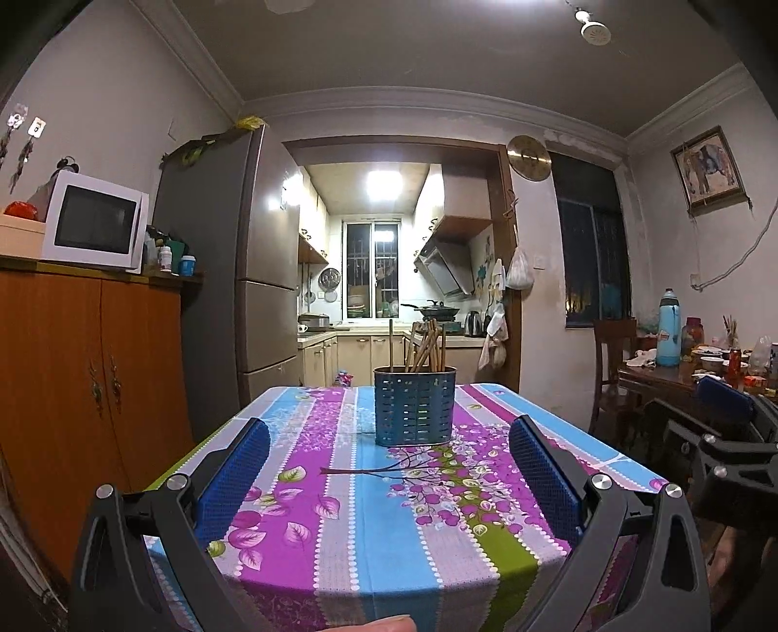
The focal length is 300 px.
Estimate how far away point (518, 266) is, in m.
1.64
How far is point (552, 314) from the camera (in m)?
1.71
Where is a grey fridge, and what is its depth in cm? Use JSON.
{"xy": [228, 205], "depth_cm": 100.3}
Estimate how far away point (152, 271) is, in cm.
74.3
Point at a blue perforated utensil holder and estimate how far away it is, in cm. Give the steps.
Position in the image: (414, 404)
Edge pixels: (375, 406), (452, 406)
Apparent size = 452 - 375 = 77 px
Real size: about 14.1 cm
Distance = focal length * real size / apparent size = 300 * 14.1 / 77 = 54.9 cm
